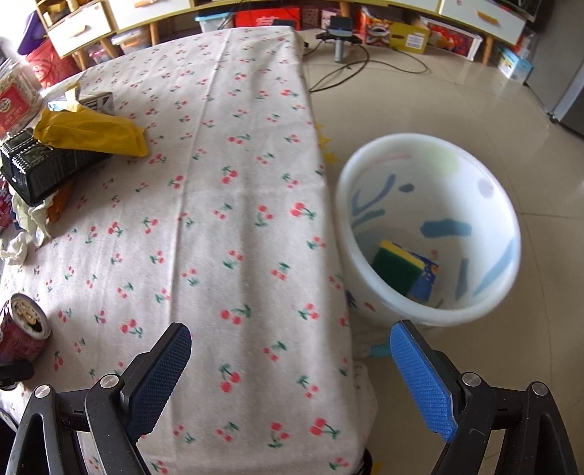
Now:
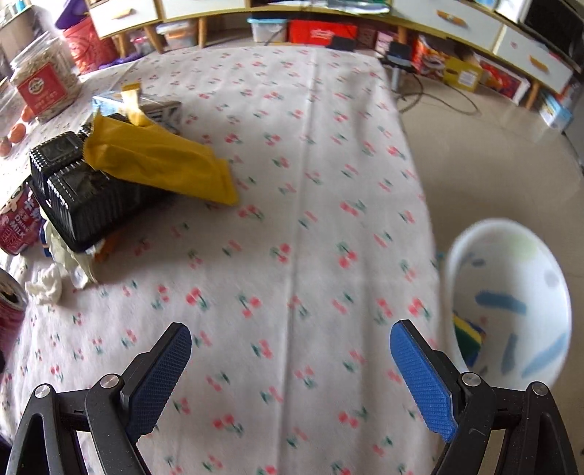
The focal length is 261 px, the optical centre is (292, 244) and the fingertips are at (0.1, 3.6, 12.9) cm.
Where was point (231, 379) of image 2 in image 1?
[134, 286]
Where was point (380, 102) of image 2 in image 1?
[283, 59]
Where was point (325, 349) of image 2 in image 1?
[207, 250]
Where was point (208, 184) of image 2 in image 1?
[124, 143]
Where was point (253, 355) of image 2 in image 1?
[151, 263]
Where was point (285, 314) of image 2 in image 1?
[175, 226]
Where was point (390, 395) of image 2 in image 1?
[275, 293]
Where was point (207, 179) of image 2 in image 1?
[124, 139]
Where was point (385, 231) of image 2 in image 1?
[268, 152]
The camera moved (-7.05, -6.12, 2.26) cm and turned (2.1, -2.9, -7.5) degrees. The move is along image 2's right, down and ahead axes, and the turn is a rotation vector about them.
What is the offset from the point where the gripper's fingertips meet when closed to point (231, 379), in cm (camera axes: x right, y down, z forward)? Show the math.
Same point in image 1: (134, 286)
Lens distortion: too large to triangulate
Estimated depth ~ 14.4 cm
Right of the camera ~ -3.8 cm
Down from the camera ~ 8.4 cm
From the fingertips = (right, down, depth) - fingertips = (-3.8, 8.4, 14.4) - (0.1, 3.6, 12.9) = (-3.9, 4.8, 1.5) cm
If I closed now, would that point be between the fingertips? no
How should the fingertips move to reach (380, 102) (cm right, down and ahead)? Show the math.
Same point in image 1: (283, 59)
Lens distortion: too large to triangulate
Estimated depth ~ 25.9 cm
Right of the camera ~ 10.3 cm
Down from the camera ~ -16.6 cm
From the fingertips = (right, down, depth) - fingertips = (10.3, -16.6, 25.9) - (0.1, 3.6, 12.9) = (10.2, -20.2, 13.0) cm
If I closed now, would that point be between the fingertips? no
